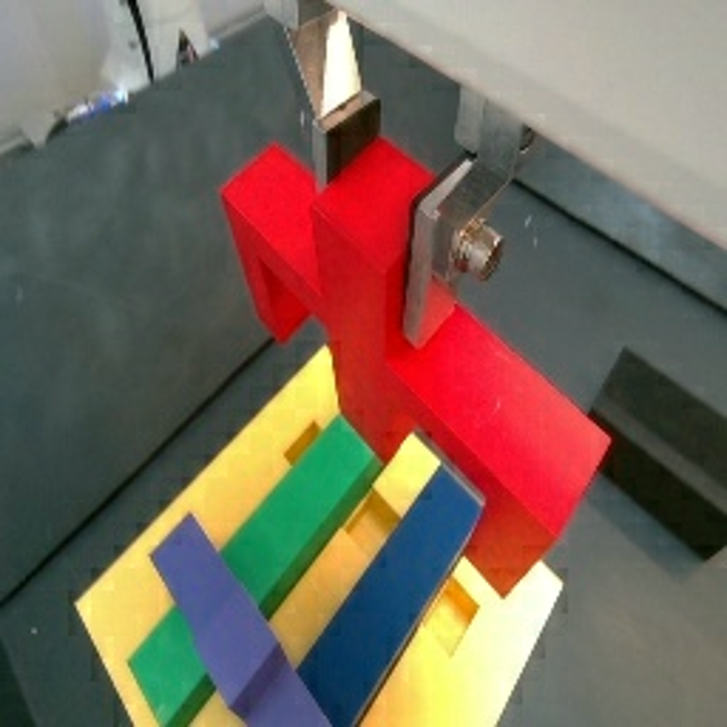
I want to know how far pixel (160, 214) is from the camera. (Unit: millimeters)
Roughly 401mm.
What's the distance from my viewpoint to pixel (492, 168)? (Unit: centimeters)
Roughly 10.6cm.
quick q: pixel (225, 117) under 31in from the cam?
Yes.
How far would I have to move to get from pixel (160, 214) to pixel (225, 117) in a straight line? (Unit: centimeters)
Roughly 9.8cm.
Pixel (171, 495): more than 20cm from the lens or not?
Yes.
